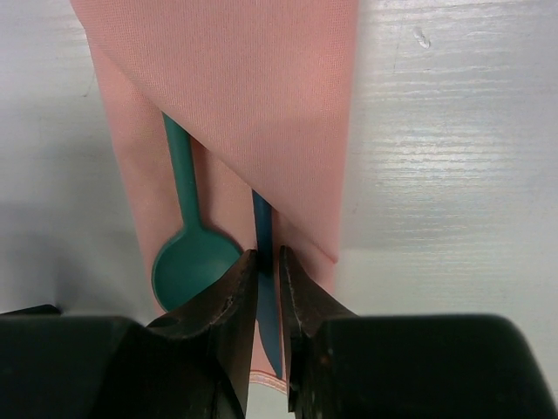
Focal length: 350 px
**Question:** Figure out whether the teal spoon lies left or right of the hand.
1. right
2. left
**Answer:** 2.

